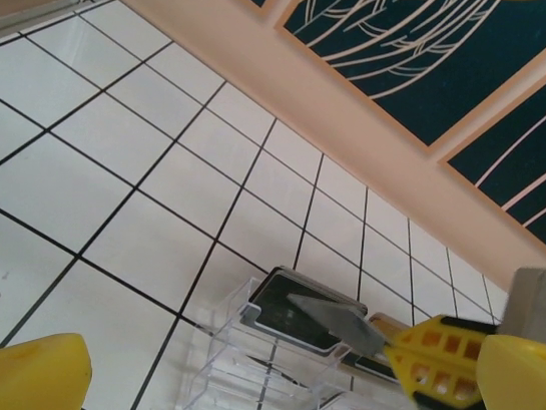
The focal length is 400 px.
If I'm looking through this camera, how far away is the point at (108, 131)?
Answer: 17.0 inches
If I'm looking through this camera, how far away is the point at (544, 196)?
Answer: 26.1 inches
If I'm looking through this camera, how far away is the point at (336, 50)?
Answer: 23.6 inches
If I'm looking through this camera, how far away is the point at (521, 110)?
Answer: 23.2 inches
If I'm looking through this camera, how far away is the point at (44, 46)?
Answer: 17.8 inches
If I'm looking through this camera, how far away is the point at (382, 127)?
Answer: 25.7 inches
